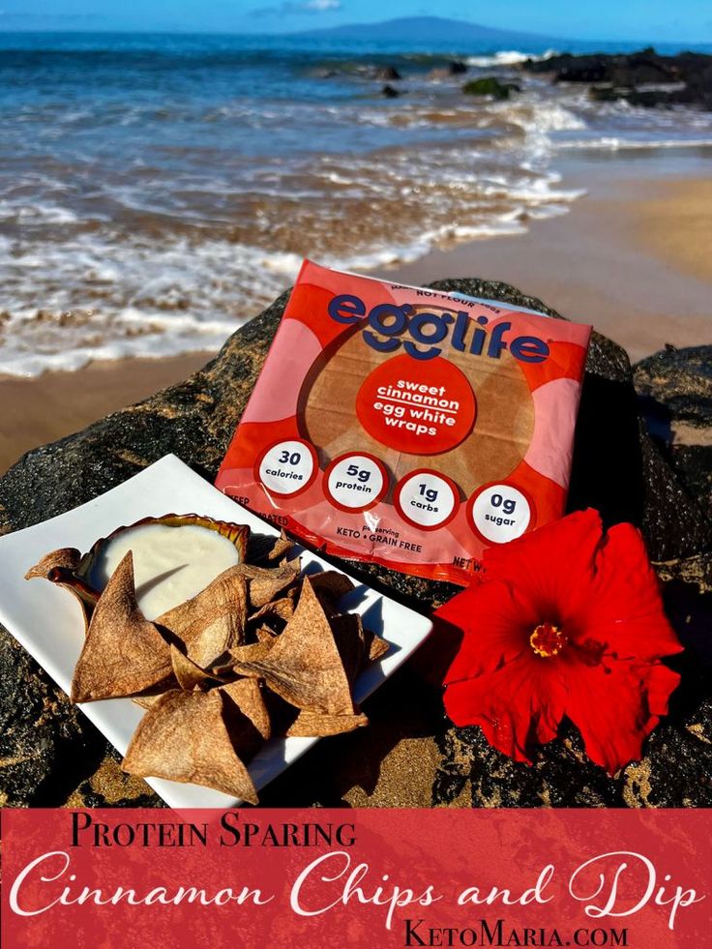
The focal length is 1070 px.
The nearer to the camera, of point (567, 572) and the egglife package, is point (567, 572).
The nearer to the camera, of the triangular chip at pixel (120, 645) and point (468, 522), is the triangular chip at pixel (120, 645).
The nearer to the camera, of point (312, 416) and the red hibiscus flower, is the red hibiscus flower.
The segment joining the red hibiscus flower at pixel (564, 641) and the triangular chip at pixel (120, 645) has a length of 204 mm.
